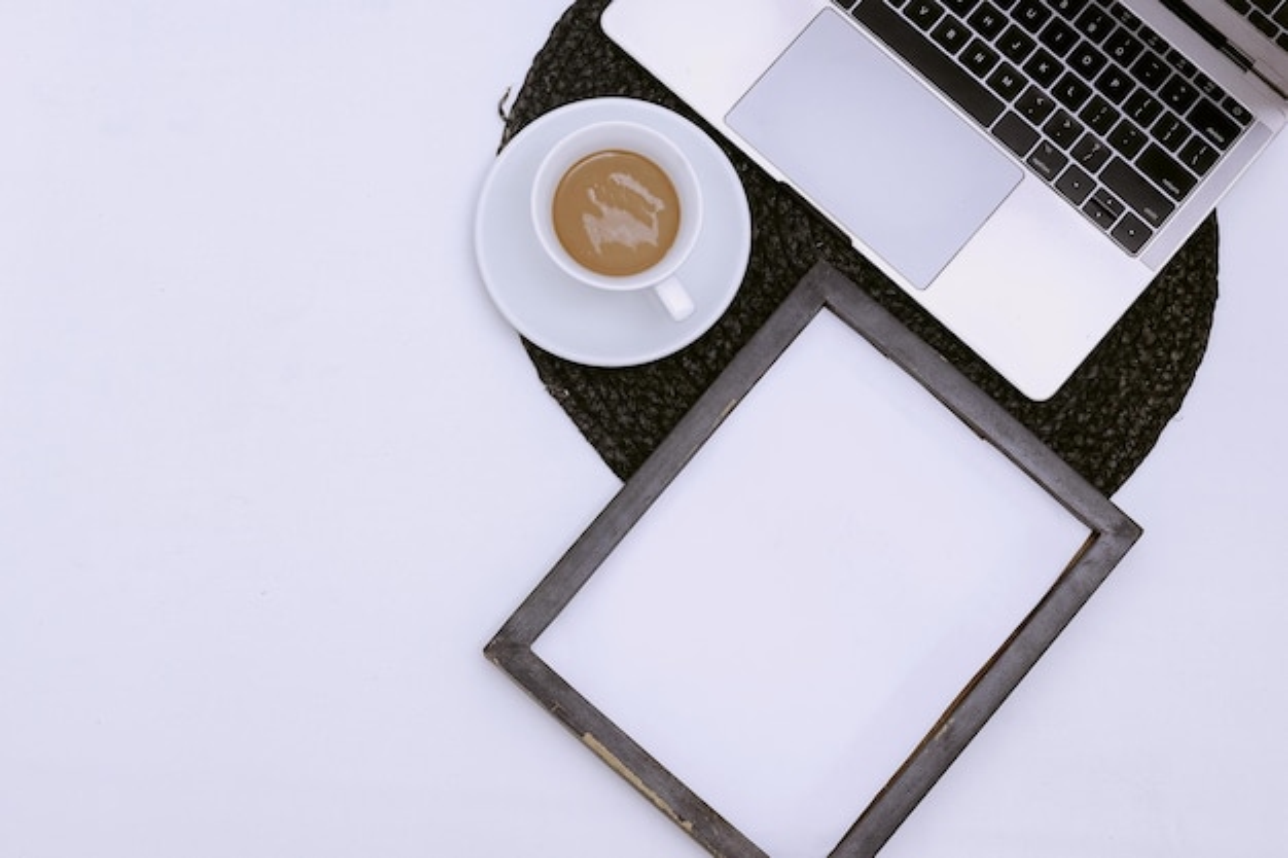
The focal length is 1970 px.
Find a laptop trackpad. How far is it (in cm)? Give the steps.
Position in the image: (875, 149)
Endpoints: (774, 64), (974, 231)
Apparent span = √((974 − 774)² + (231 − 64)²) = 261 px
Actual span ≈ 13.5 cm
Distance from the camera = focal length × actual span / apparent span = 1970 × 13.5 / 261 = 101.9 cm
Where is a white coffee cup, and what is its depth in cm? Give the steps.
Position in the image: (669, 167)
Endpoints: (573, 132), (692, 311)
Apparent span = √((692 − 573)² + (311 − 132)²) = 215 px
Actual span ≈ 10.8 cm
Distance from the camera = focal length × actual span / apparent span = 1970 × 10.8 / 215 = 99.0 cm
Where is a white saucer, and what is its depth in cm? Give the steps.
Position in the image: (585, 305)
Endpoints: (476, 249), (749, 247)
Apparent span = √((749 − 476)² + (249 − 247)²) = 273 px
Actual span ≈ 14.1 cm
Distance from the camera = focal length × actual span / apparent span = 1970 × 14.1 / 273 = 101.7 cm
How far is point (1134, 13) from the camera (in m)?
1.014
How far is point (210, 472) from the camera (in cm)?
102.3
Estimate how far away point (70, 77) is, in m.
1.034
